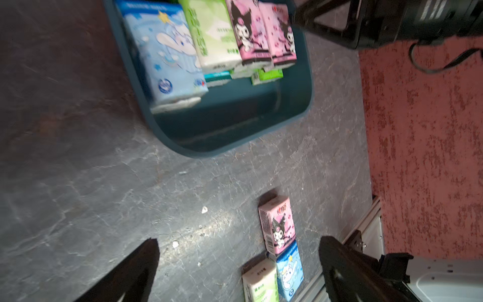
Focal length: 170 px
I need the distance from the fingertips to the dark teal storage box @ (240, 110). I need it in mm. A rough figure will do. Digits only.
193

How far should I advance the hand so its fingertips are level with the light green pack @ (207, 15) (mm)? A rough figure will do. Digits only.
140

Please say whether the pale blue pack @ (166, 61) lies to the right of the robot's hand. Answer yes or no.
no

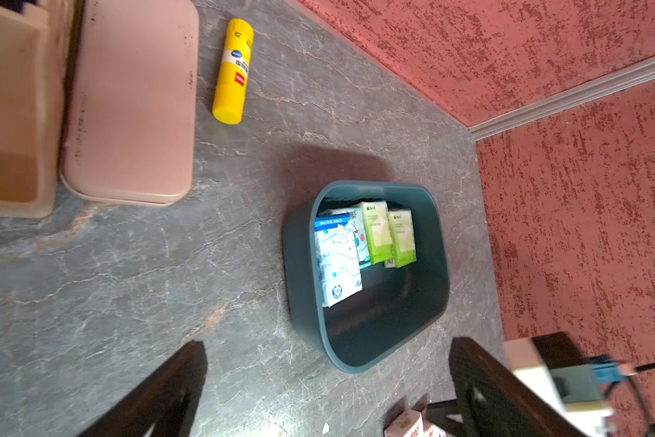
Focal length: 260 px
I need the distance from the fingertips to the yellow tube @ (228, 104). I need it in mm. A rough figure will do. Digits only.
210

How far should I advance the hand so its fingertips are level with the pale blue pocket tissue pack @ (340, 278) (mm)? A rough figure will do. Digits only.
117

Please say whether the pale blue pocket tissue pack @ (340, 278) lies to the right of the robot's hand. Answer yes or no.
yes

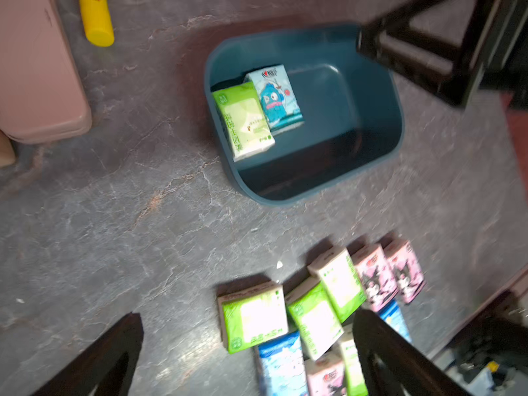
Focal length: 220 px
I need the distance from the fingertips to the yellow tube @ (95, 14). I need it in mm. A rough figure will do. Digits only.
292

How far should I advance the hand so its fingertips are level with the blue pack @ (282, 112) (mm)? A rough figure will do. Digits only.
219

Please say whether the blue pack @ (282, 112) lies to the right of the robot's hand. Answer yes or no.
yes

